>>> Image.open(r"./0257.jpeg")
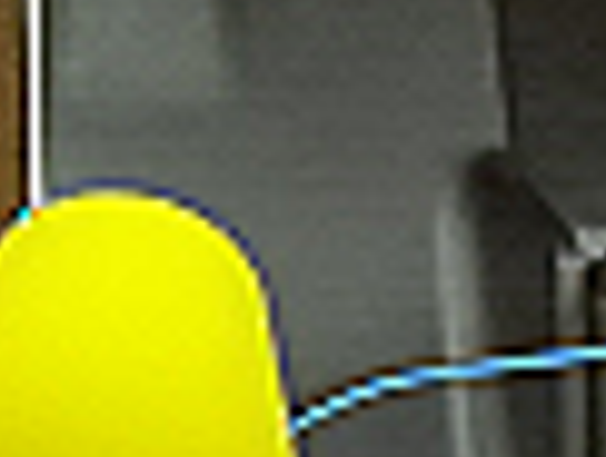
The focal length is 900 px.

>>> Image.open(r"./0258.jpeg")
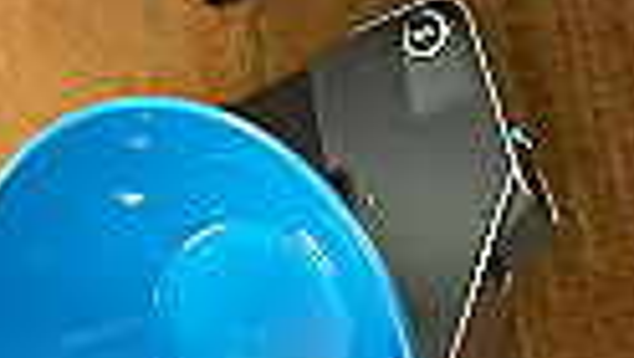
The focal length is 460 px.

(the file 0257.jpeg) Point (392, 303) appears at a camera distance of 42.2 cm.
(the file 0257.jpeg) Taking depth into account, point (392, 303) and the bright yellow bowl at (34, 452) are 32.6 cm apart.
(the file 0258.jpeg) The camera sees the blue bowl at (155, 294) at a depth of 20.6 cm.
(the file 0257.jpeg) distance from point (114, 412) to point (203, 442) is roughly 1.2 cm
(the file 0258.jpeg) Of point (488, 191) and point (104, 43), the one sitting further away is point (104, 43).
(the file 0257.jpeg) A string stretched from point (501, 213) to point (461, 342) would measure 6.1 cm.
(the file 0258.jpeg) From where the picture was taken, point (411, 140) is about 55.2 cm away.
